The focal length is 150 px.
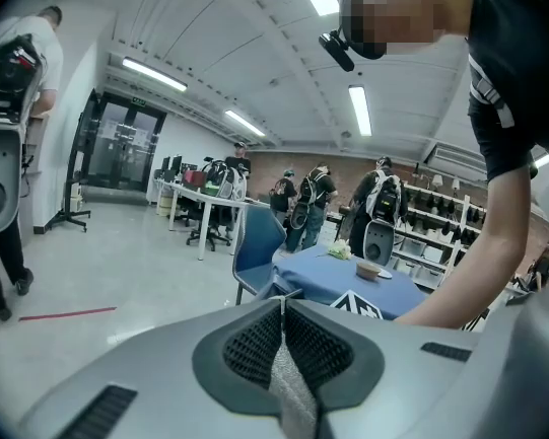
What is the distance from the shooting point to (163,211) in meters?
3.12

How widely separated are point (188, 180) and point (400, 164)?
4654 millimetres

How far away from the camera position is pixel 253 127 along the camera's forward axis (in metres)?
3.64

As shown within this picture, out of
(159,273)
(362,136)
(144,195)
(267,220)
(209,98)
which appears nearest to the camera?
(267,220)

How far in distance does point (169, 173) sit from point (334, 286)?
329.5 centimetres

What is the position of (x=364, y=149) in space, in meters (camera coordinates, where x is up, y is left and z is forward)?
(1.928, -2.416, 3.583)

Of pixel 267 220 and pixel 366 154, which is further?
pixel 366 154

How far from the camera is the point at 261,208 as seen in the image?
3.345 feet

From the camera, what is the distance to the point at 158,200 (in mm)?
3142

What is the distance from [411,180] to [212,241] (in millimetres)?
4058

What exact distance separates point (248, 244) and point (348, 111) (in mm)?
3265

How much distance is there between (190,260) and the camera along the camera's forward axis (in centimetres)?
169.0

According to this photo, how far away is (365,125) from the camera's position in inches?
86.94

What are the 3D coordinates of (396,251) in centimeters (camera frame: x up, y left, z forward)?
(-63.6, -242.7, 251.3)

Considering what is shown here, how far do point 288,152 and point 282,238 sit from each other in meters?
4.42

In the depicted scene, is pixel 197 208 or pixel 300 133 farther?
pixel 300 133

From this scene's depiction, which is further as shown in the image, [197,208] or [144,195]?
[144,195]

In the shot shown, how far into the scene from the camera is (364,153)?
11.773 ft

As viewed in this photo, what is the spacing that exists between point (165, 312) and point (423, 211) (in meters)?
4.17

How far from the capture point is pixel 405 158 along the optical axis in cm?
299.7

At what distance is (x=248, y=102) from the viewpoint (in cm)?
314.7

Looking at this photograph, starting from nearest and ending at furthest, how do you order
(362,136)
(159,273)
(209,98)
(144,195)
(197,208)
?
(159,273)
(197,208)
(209,98)
(362,136)
(144,195)

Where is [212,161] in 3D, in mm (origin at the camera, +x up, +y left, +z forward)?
(783, 837, 1950)
